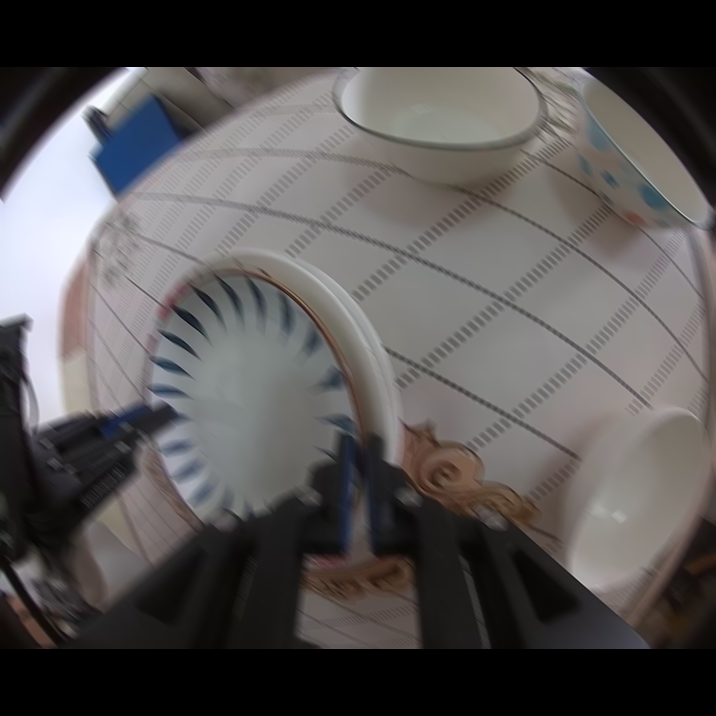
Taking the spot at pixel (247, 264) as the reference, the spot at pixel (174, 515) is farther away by 12.7 centimeters.
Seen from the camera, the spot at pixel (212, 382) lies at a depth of 17.6 centimeters.
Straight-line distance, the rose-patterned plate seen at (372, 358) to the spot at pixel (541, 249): 12.4 centimeters.
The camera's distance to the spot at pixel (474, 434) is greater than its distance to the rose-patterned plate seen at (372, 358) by 3.3 centimeters.
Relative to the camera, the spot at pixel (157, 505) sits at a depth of 27.6 centimeters.
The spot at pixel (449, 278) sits 14.6 centimeters from the camera.
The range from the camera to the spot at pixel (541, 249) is 12.6 centimeters.
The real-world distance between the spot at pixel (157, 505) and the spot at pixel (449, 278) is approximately 42.8 centimeters.
